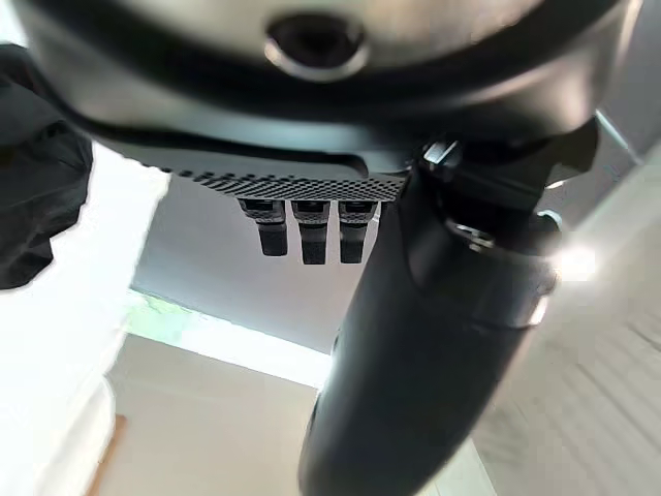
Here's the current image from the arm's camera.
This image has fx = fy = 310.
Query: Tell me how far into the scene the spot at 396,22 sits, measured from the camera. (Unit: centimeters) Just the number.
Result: 4.0
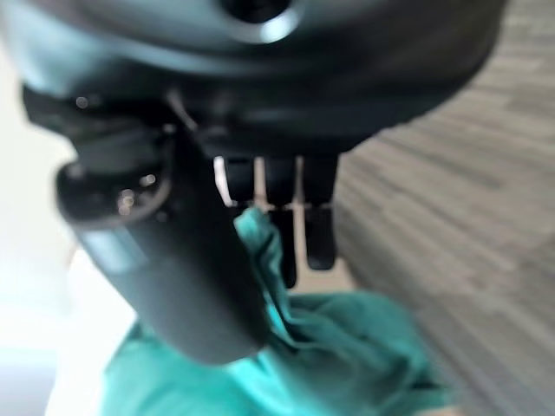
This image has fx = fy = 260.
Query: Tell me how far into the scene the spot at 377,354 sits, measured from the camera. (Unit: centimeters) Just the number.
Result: 11.7
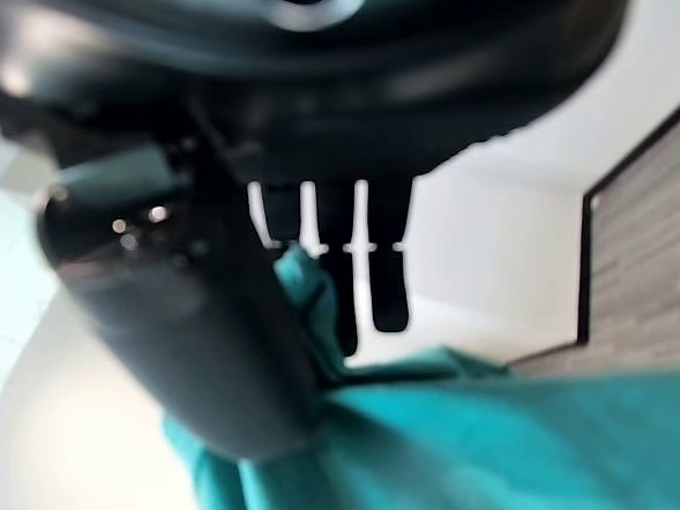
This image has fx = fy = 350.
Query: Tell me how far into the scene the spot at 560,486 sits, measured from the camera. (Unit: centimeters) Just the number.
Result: 10.6
